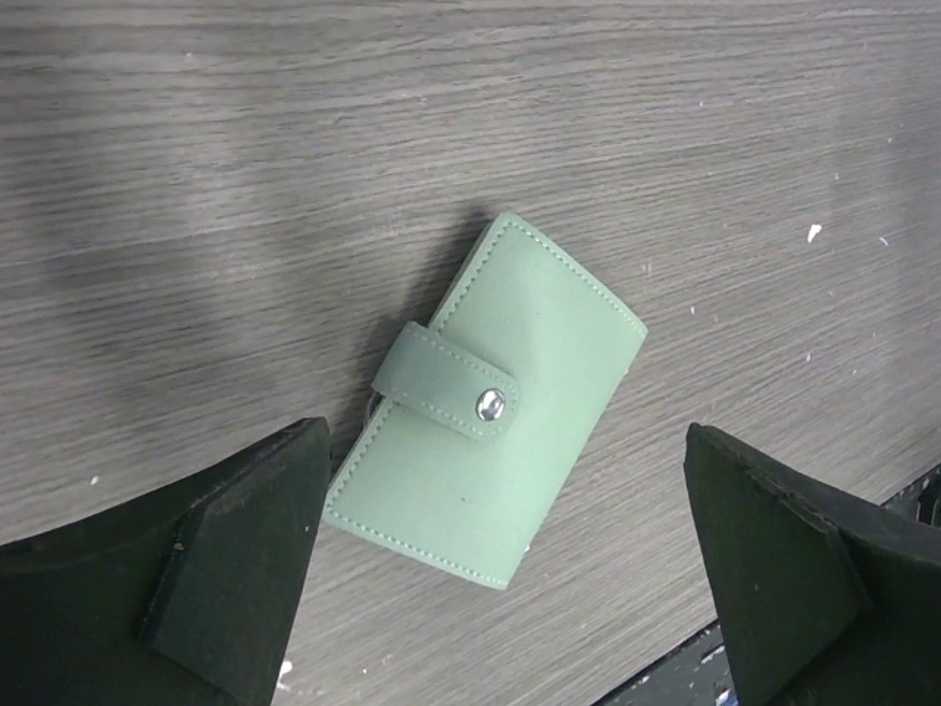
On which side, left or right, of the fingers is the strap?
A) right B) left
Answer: B) left
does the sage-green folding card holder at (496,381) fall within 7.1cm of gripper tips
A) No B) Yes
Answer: B) Yes
